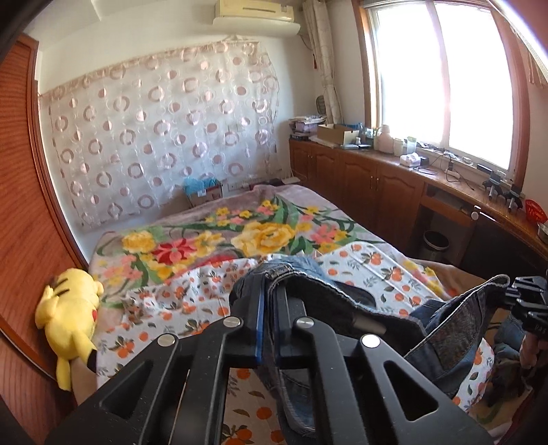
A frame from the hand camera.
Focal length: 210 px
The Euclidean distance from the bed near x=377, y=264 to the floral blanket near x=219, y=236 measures 0.76 m.
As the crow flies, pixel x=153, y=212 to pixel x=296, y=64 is 2.04 m.
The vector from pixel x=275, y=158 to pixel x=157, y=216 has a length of 1.28 m.
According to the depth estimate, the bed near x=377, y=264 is 0.41 m from the camera.
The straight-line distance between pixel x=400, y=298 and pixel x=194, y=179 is 1.83 m.
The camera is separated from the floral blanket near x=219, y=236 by 1.00 m.
